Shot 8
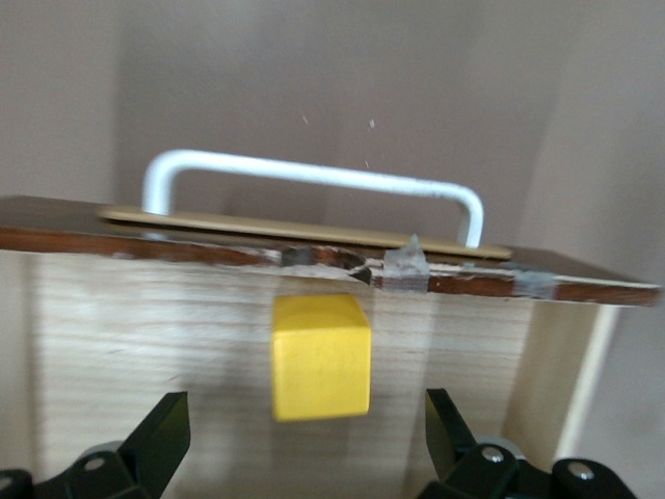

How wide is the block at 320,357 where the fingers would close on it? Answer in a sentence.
The real-world width of the block at 320,357 is close to 4.7 cm.
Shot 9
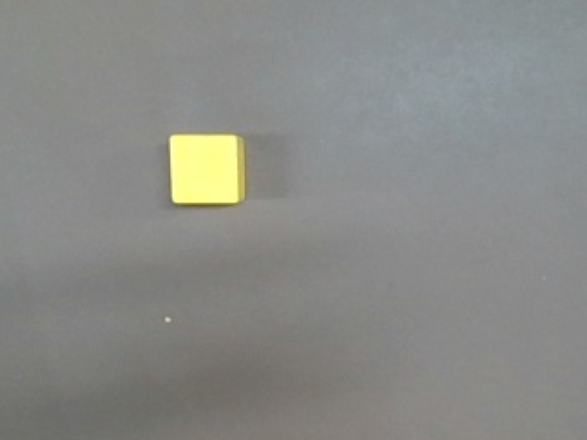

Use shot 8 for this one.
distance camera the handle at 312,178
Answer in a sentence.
The depth of the handle at 312,178 is 19.6 cm.
